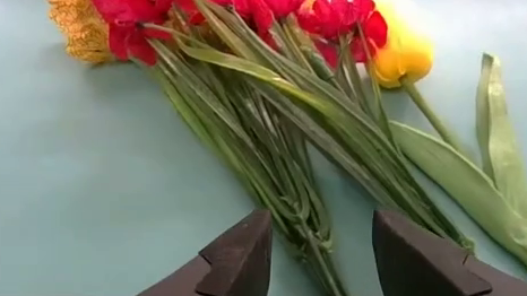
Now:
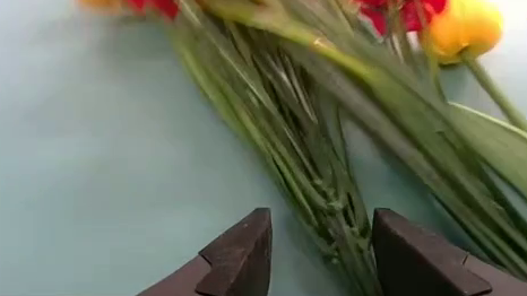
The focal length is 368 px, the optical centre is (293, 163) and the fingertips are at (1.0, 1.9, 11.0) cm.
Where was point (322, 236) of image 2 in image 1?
[291, 241]
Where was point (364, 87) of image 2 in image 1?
[317, 115]
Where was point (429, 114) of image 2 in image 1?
[369, 135]
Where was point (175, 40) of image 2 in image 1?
[158, 80]
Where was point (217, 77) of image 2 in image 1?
[196, 109]
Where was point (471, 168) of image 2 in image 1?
[403, 178]
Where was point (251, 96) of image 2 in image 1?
[227, 129]
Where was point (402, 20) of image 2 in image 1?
[351, 53]
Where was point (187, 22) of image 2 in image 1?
[167, 66]
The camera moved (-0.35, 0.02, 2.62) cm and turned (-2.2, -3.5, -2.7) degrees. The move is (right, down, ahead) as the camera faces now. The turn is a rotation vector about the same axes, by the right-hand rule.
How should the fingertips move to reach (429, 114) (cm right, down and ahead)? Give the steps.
Same point in image 1: (369, 135)
Lens distortion: small
With the camera's turn undone = (369, 135) rotated by (2.2, 3.5, 2.7) degrees = (395, 124)
Shift in x = 395 - 429 = -34 px
Pixels from centre = 395 - 293 = 102 px
Depth = (focal length * move right - pixels from centre * move ahead) / shift = (368 * (-0.35) - 102 * 2.62) / (-34) = (-128.8 - 267.24) / (-34) = -396.04 / (-34) = 11.6 cm
Right of the camera = (x - centre x) * depth / focal length = (429 - 293) * 11.6 / 368 = 4.3 cm
Down from the camera = (y - centre y) * depth / focal length = (114 - 163) * 11.6 / 368 = -1.5 cm
From the fingertips = (right, down, depth) - fingertips = (4.3, -1.5, 11.6) - (1.0, 1.9, 11.0) = (3.3, -3.4, 0.6) cm
Is that point where the fingertips would close? no
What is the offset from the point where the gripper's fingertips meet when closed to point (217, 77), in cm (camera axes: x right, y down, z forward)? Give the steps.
Same point in image 1: (196, 109)
Lens distortion: small
With the camera's turn undone = (196, 109) rotated by (2.2, 3.5, 2.7) degrees = (222, 91)
Shift in y = 91 - 77 = 14 px
Pixels from centre = 91 - 163 = -72 px
Depth = (focal length * move down - pixels from centre * move ahead) / shift = (368 * 0.02 - (-72) * 2.62) / 14 = (7.36 - (-188.64)) / 14 = 196 / 14 = 14.0 cm
Right of the camera = (x - centre x) * depth / focal length = (217 - 293) * 14.0 / 368 = -2.9 cm
Down from the camera = (y - centre y) * depth / focal length = (77 - 163) * 14.0 / 368 = -3.3 cm
From the fingertips = (right, down, depth) - fingertips = (-2.9, -3.3, 14.0) - (1.0, 1.9, 11.0) = (-3.9, -5.2, 3.0) cm
Is that point where the fingertips would close? no
